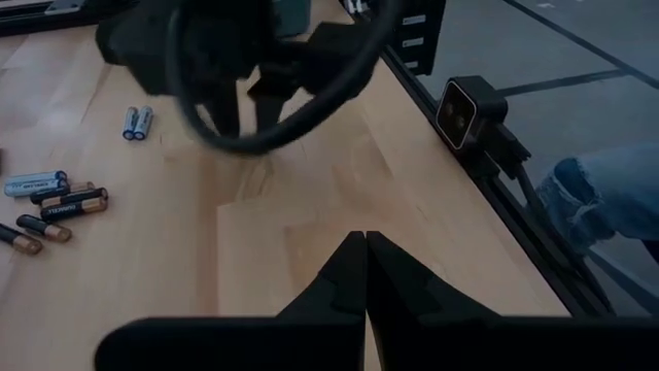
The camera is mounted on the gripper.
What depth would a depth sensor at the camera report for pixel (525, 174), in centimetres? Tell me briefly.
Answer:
Roughly 22.2 centimeters from the viewpoint.
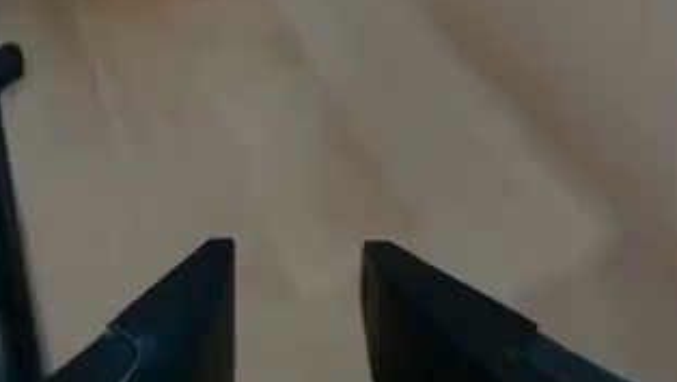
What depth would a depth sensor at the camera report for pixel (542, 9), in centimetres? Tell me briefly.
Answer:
Roughly 26.4 centimeters from the viewpoint.
